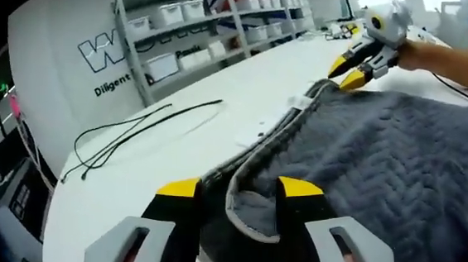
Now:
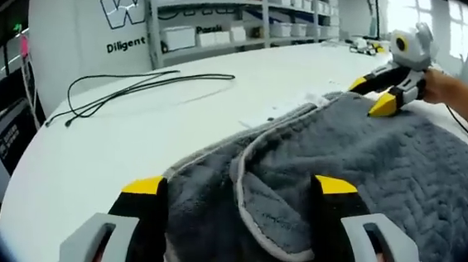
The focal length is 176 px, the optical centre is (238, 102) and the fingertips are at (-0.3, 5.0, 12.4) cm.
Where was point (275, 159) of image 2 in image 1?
[269, 171]
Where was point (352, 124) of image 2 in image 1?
[331, 122]
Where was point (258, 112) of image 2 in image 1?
[250, 128]
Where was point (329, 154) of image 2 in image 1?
[314, 155]
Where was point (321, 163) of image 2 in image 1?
[307, 161]
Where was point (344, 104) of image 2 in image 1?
[323, 102]
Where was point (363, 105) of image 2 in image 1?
[340, 98]
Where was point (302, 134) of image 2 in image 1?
[289, 143]
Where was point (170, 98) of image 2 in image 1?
[169, 134]
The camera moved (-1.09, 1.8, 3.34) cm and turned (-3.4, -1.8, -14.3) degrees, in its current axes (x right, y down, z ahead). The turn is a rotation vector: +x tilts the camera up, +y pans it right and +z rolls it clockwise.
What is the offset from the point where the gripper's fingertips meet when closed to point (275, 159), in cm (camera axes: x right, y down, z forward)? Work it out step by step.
Match in image 1: (269, 171)
Lens distortion: small
Corrected for the turn = (269, 171) rotated by (3.4, 1.8, 14.3) degrees = (257, 166)
Shift in x = 257 - 275 = -18 px
Pixels from centre = 257 - 238 = 19 px
Depth = (focal length * move right - pixels from centre * move ahead) / shift = (176 * (-1.09) - 19 * 3.34) / (-18) = (-191.84 - 63.46) / (-18) = -255.3 / (-18) = 14.2 cm
Right of the camera ~ 3.1 cm
Down from the camera ~ 4.9 cm
From the fingertips = (right, down, depth) - fingertips = (3.1, 4.9, 14.2) - (-0.3, 5.0, 12.4) = (3.4, -0.1, 1.8) cm
Is that point where the fingertips would close? no
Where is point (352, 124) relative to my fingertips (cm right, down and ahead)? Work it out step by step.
Match in image 1: (331, 122)
Lens distortion: too large to triangulate
Depth ~ 18.0 cm
Right of the camera ~ 13.8 cm
Down from the camera ~ 2.6 cm
From the fingertips = (right, down, depth) - fingertips = (13.8, 2.6, 18.0) - (-0.3, 5.0, 12.4) = (14.1, -2.4, 5.6) cm
Is that point where the fingertips would close? no
